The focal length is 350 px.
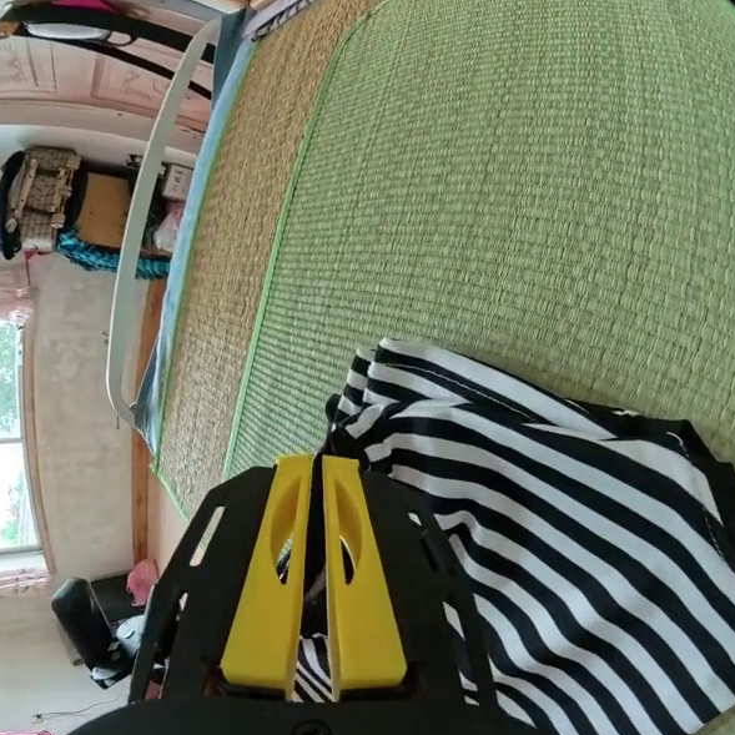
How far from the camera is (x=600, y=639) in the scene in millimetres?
98

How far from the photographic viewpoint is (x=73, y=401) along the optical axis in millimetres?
1816

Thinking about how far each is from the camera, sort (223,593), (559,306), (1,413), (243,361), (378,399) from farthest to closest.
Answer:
(1,413), (243,361), (378,399), (559,306), (223,593)

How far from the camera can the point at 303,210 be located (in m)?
0.286

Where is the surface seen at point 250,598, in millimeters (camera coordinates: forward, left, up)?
(59, 24, -47)

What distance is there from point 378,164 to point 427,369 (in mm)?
156

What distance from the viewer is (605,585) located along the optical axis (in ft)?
0.342

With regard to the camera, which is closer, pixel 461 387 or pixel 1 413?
pixel 461 387

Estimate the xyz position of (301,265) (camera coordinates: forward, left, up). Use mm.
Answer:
(279, 50, 83)

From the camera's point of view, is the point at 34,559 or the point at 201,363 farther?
the point at 34,559

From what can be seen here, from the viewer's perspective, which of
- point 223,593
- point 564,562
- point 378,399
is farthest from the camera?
point 378,399

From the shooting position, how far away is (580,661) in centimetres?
10.0

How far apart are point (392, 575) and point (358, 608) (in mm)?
12

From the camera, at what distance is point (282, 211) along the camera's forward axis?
0.306 m

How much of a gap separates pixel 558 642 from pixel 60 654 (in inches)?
150.34

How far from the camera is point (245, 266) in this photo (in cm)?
35.0

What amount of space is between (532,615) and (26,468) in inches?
113.79

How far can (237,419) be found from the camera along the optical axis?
32.4 cm

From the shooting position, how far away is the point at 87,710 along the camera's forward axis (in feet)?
3.967

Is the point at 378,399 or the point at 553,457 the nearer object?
the point at 553,457

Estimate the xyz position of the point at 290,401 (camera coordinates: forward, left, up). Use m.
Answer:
(0.271, 0.061, -0.025)

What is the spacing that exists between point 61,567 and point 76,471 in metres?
0.999

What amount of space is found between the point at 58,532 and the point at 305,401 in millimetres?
3061
